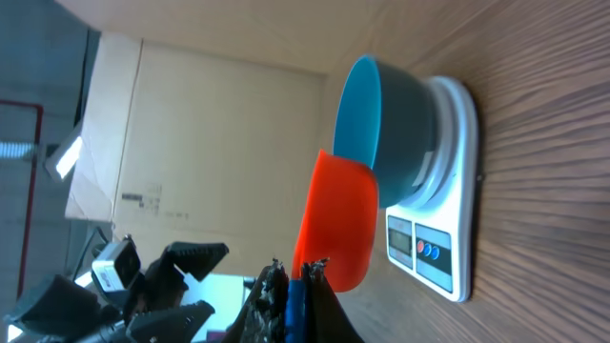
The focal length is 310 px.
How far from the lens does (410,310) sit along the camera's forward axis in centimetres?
37.3

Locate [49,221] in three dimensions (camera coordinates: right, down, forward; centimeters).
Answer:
(-219.1, 44.5, 264.9)

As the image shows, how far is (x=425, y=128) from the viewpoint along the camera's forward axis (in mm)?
272

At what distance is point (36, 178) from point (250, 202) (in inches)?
99.50

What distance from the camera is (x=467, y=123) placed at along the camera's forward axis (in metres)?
0.275

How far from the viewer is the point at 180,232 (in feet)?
3.559

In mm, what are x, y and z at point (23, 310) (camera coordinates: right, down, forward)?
(-299, 150, 329)

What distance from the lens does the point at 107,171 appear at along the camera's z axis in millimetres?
1017

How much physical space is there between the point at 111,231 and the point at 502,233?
1.146 m

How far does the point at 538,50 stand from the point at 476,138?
79 mm

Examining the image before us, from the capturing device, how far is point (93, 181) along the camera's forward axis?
3.324ft

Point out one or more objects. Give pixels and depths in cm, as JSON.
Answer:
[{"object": "orange-red scoop", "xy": [333, 224], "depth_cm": 11.9}, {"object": "white scale", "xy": [448, 191], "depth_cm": 28.6}, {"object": "sky-blue bowl", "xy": [382, 124], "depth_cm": 25.4}]

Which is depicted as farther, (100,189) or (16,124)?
(16,124)

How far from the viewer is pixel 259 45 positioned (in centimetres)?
87.3

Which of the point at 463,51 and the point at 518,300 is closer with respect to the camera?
the point at 518,300

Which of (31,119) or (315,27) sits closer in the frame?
(315,27)

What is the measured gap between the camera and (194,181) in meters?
1.070

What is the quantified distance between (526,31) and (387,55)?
1.033 feet
